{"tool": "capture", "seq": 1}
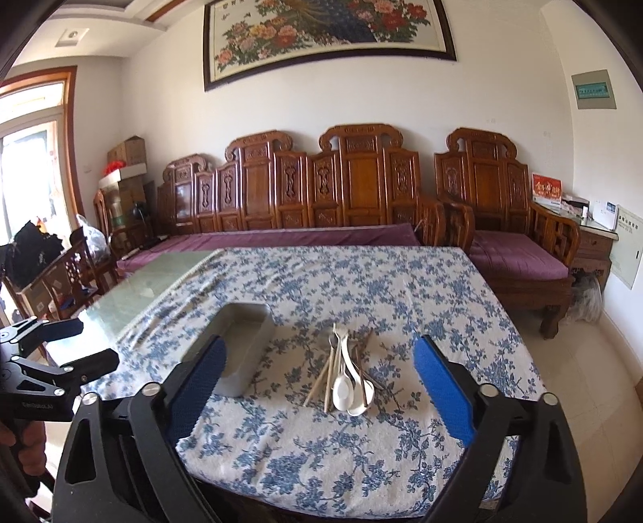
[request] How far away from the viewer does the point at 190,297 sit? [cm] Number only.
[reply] 67
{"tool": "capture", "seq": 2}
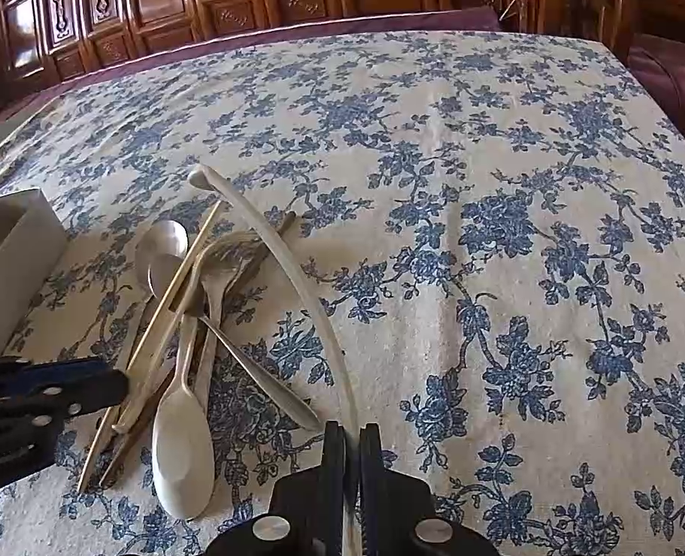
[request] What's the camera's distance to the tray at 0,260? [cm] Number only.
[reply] 27
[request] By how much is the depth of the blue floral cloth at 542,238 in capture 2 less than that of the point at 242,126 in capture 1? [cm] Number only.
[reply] 123
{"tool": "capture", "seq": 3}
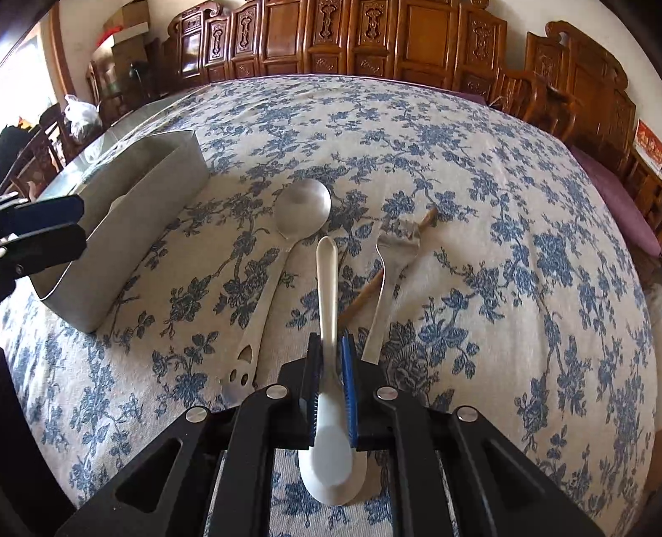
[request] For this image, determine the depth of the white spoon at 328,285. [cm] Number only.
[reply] 13
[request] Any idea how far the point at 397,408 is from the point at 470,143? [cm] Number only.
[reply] 34
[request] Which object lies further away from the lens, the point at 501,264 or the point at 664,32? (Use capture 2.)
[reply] point at 664,32
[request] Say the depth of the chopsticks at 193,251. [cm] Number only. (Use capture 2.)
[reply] 27
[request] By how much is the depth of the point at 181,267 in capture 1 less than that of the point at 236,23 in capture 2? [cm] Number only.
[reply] 34
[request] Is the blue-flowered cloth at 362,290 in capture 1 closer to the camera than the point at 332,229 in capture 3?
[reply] no
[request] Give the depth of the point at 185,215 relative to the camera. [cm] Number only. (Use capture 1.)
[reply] 179
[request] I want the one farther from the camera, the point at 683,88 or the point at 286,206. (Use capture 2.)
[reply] point at 683,88
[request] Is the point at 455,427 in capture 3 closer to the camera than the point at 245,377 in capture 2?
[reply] yes
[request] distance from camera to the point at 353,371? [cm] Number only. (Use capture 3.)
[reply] 9
